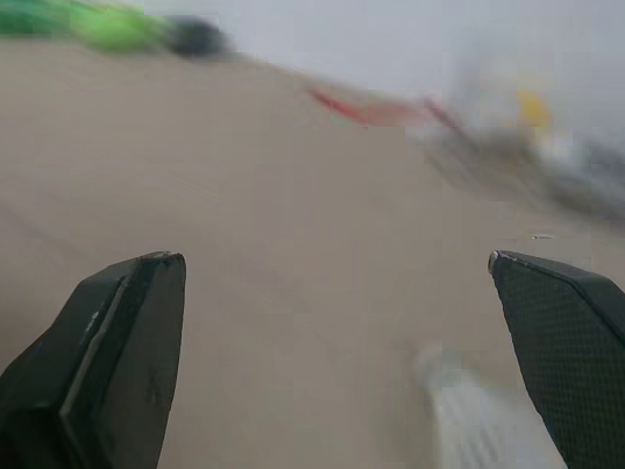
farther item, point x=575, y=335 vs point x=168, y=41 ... point x=168, y=41
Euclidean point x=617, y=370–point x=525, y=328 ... 0.026 meters
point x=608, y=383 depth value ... 0.067 meters
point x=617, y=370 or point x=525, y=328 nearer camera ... point x=617, y=370
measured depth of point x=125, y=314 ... 0.067 meters
